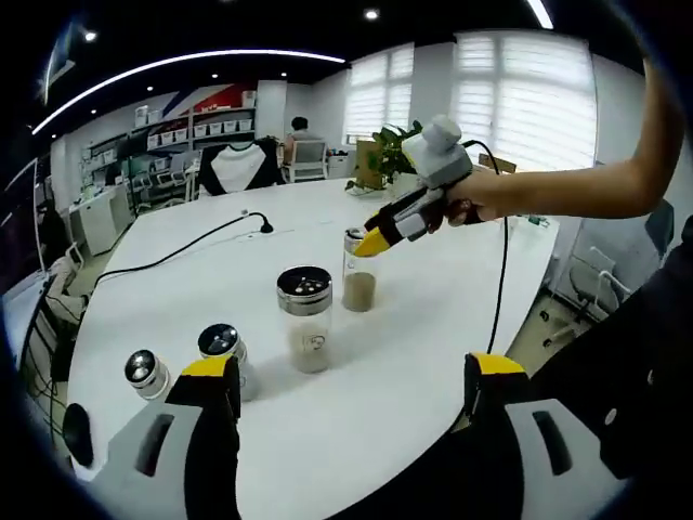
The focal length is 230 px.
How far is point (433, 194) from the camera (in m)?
0.24
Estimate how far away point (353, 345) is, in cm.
29.2
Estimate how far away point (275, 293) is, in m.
0.37
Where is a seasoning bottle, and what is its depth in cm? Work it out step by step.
Pixel: (360, 268)
Opposite edges: (343, 269), (374, 270)
Apparent size = √((374 − 343)² + (270 − 269)²) = 31 px
Physical size ≈ 4.5 cm
Depth = focal length × physical size / apparent size = 230 × 4.5 / 31 = 33.4 cm
